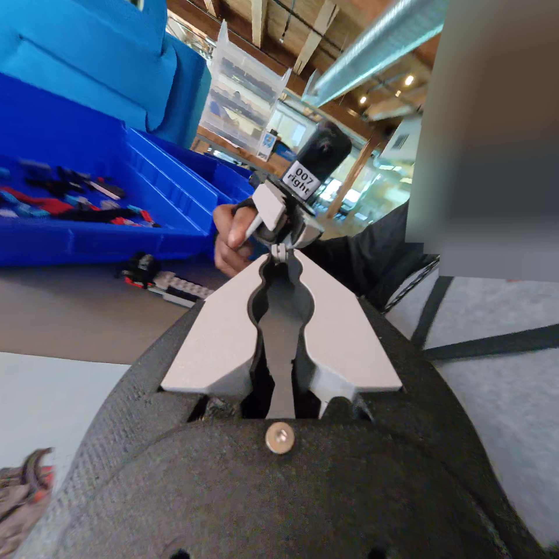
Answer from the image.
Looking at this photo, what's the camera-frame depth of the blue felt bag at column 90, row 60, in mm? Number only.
387
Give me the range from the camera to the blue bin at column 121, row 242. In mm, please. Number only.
228
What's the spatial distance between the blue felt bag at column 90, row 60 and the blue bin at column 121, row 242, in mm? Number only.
395
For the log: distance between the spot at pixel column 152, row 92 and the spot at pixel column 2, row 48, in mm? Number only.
218
